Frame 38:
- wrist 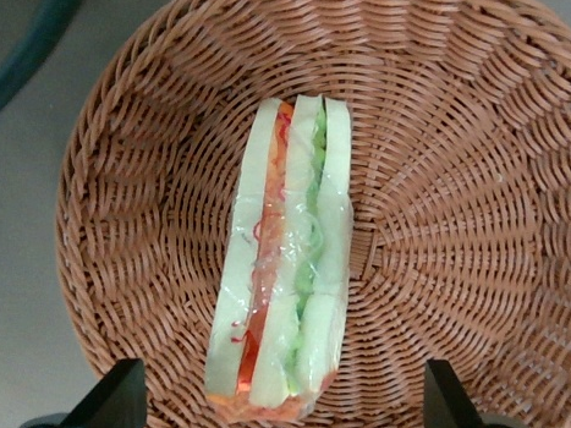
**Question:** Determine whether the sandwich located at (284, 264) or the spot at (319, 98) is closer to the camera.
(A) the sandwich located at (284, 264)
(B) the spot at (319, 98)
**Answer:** (A) the sandwich located at (284, 264)

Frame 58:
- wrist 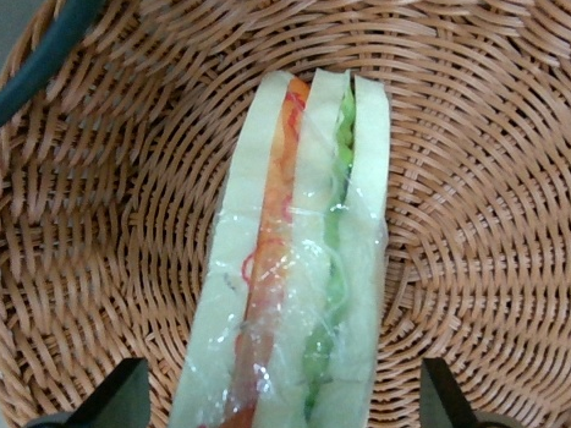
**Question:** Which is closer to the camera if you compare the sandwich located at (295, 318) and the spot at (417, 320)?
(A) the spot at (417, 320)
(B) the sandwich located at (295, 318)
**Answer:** (B) the sandwich located at (295, 318)

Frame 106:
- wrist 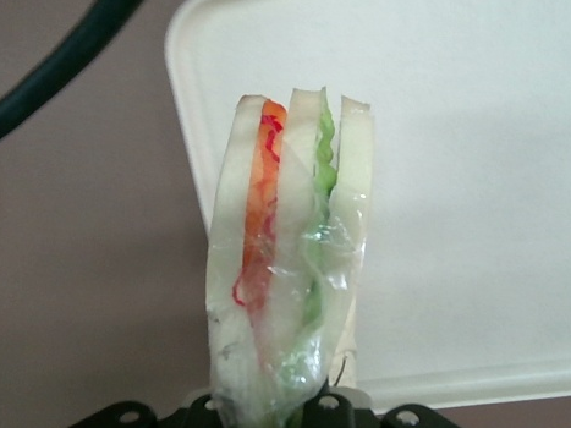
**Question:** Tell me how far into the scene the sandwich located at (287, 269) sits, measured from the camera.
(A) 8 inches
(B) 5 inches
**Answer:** (B) 5 inches

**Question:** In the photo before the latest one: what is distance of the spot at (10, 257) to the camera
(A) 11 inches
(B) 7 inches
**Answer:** (B) 7 inches

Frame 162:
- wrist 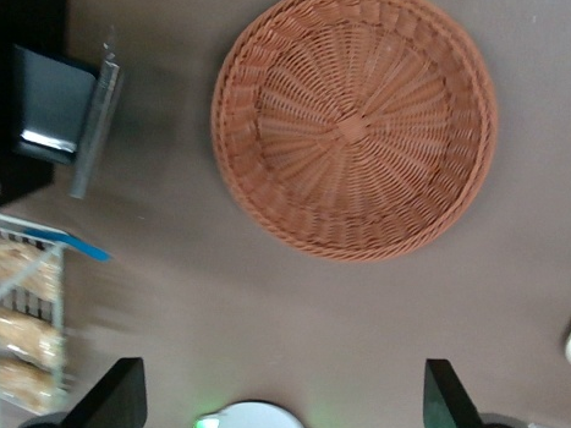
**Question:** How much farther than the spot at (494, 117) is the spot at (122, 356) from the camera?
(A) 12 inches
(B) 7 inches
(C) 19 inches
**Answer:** (A) 12 inches

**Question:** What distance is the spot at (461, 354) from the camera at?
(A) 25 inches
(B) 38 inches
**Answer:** (A) 25 inches

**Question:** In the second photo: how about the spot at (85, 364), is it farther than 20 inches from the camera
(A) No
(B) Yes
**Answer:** (A) No

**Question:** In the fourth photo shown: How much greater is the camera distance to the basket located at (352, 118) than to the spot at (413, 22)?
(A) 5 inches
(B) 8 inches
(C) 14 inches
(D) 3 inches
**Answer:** (D) 3 inches

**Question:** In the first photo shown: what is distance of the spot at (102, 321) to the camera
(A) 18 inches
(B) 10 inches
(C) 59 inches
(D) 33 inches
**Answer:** (B) 10 inches

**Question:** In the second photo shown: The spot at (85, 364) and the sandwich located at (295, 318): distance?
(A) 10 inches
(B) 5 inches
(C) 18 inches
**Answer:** (B) 5 inches

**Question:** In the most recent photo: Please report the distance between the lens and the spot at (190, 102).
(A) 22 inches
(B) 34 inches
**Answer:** (A) 22 inches

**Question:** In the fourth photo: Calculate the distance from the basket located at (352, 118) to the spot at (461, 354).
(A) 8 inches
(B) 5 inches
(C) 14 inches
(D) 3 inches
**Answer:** (C) 14 inches

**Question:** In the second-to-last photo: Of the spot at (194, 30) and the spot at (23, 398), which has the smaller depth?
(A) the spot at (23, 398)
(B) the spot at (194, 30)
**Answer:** (B) the spot at (194, 30)

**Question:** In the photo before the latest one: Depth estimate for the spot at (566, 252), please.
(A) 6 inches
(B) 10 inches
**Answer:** (B) 10 inches

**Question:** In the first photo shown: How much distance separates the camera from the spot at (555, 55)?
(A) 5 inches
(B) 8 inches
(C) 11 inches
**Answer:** (B) 8 inches

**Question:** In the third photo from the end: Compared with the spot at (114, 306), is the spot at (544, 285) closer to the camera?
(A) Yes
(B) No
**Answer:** (A) Yes

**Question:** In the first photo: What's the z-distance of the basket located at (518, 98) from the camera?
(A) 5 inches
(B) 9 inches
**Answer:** (B) 9 inches

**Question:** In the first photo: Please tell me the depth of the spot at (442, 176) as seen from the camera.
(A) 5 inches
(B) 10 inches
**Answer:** (B) 10 inches

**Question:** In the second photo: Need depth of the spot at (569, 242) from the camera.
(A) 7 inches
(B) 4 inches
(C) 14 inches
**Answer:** (A) 7 inches

